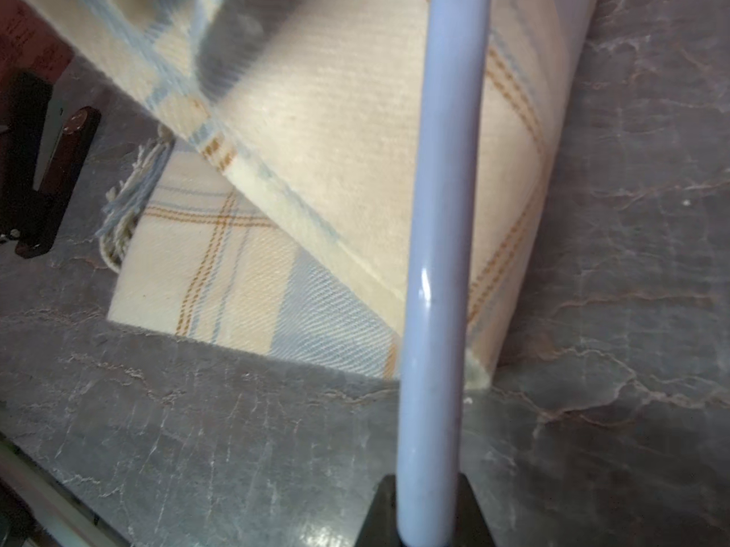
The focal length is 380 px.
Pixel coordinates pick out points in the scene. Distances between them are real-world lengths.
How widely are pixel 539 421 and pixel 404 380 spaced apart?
0.109 m

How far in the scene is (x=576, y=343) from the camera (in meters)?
0.152

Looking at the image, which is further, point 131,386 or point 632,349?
point 131,386

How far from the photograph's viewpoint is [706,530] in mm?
113

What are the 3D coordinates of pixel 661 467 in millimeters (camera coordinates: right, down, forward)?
(108, 66, 124)

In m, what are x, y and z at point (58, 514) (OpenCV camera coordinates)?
(-0.175, 0.131, 0.249)

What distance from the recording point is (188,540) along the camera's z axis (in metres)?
0.203

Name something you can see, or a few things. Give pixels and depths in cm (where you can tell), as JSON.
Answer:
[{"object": "hanger", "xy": [440, 211]}, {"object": "scarf", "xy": [322, 121], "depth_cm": 11.1}]

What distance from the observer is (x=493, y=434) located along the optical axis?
154 millimetres

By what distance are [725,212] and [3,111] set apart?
511 mm

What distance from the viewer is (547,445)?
0.144 meters

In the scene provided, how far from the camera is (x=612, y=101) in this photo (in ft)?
0.606

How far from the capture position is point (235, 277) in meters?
0.251

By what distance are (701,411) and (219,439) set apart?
0.730ft

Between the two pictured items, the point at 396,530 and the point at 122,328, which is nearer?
the point at 396,530

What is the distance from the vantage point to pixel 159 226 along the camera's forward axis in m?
0.305

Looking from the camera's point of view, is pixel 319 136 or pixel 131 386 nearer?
pixel 319 136

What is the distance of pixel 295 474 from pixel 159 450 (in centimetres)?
9.2
